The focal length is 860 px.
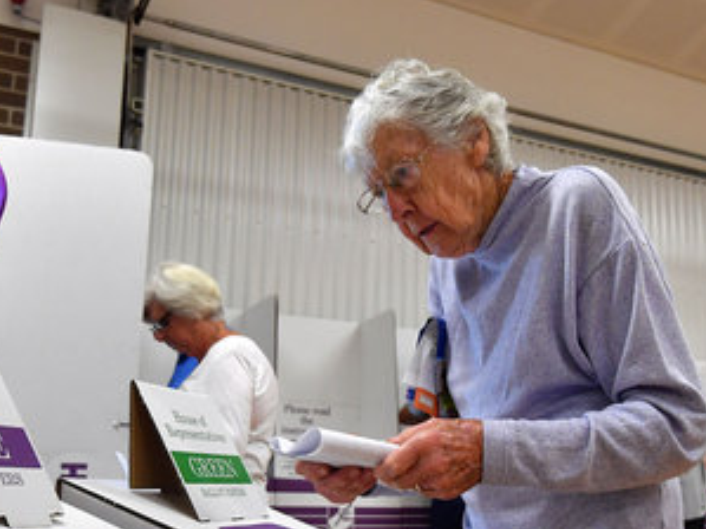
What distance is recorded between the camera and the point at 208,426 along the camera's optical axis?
0.90 m

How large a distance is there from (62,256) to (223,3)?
1931 mm

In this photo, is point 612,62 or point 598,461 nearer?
point 598,461

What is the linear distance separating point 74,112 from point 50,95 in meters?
0.11

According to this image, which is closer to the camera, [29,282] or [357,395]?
[29,282]

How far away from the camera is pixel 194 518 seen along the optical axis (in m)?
0.75

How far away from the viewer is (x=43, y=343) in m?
2.64

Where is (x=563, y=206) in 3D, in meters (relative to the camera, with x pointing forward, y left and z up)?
(0.87, -0.21, 0.06)

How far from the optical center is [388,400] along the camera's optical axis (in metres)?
3.51

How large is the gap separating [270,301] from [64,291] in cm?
92

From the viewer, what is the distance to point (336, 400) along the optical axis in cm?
376

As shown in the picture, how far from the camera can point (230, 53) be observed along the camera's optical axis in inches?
165

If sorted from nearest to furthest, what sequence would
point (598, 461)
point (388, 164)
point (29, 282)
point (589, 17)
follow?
point (598, 461) → point (388, 164) → point (29, 282) → point (589, 17)

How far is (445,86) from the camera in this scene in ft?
3.22

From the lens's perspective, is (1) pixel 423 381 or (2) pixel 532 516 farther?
(1) pixel 423 381

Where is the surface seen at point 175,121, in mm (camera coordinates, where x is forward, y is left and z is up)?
(3971, 794, 633)

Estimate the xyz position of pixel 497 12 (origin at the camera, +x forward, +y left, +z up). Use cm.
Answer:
(494, -81, 139)

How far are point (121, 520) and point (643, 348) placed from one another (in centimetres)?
49

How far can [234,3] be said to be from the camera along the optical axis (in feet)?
14.0

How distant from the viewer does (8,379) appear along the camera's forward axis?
8.40 feet

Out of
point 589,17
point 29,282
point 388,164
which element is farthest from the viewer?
point 589,17

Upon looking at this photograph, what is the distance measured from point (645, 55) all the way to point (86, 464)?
427cm

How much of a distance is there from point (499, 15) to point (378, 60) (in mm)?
844
